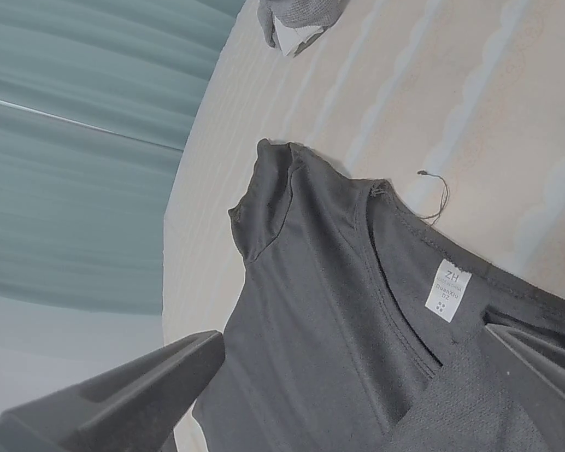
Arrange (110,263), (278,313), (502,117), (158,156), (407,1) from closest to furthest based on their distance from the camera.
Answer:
1. (502,117)
2. (407,1)
3. (278,313)
4. (158,156)
5. (110,263)

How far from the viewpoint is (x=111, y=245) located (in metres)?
1.943

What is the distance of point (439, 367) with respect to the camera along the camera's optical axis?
5.40 inches

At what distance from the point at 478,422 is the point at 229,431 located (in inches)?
15.89

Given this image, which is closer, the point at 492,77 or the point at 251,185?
the point at 492,77

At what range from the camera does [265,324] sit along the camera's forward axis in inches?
12.64

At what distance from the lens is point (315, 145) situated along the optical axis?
11.26 inches

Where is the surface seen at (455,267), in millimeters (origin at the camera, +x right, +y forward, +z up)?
(94, 137, -25)

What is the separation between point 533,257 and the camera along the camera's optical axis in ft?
0.336

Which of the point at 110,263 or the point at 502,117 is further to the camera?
the point at 110,263

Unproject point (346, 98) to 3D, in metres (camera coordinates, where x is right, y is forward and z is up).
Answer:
(0.059, 0.250, 0.123)

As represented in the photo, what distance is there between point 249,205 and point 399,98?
24.8 centimetres

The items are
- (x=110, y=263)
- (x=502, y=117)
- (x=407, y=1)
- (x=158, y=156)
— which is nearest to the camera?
(x=502, y=117)

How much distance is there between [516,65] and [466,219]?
9.8cm

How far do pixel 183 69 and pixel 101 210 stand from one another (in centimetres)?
104.1

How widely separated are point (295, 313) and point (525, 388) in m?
0.227

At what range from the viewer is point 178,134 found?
1544 mm

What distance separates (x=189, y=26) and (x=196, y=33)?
4.9cm

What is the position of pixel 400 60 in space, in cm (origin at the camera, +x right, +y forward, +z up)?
(9.3, 19.4, 13.6)

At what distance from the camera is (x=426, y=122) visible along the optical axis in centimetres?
16.8

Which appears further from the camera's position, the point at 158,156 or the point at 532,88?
the point at 158,156

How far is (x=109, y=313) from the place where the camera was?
2369 mm

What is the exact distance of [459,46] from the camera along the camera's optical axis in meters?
0.145
